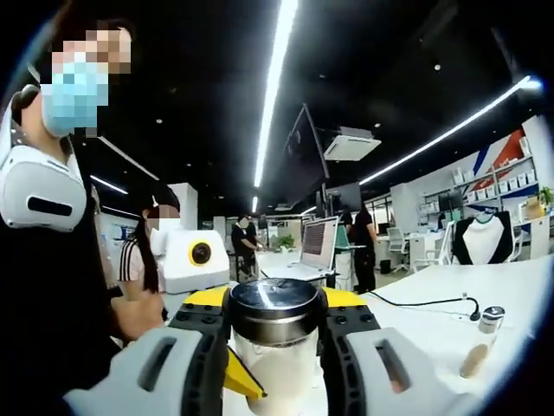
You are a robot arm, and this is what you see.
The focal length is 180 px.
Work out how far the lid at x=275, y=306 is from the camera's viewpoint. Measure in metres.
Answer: 0.09 meters
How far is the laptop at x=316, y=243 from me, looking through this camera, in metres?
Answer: 0.91 meters
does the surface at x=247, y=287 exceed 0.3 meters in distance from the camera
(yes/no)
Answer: No
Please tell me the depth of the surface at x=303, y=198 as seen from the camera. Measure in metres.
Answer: 0.95 meters
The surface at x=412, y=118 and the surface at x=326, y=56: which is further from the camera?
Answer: The surface at x=412, y=118
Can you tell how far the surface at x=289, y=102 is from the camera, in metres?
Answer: 2.37 meters
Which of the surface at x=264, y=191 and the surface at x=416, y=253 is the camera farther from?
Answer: The surface at x=264, y=191
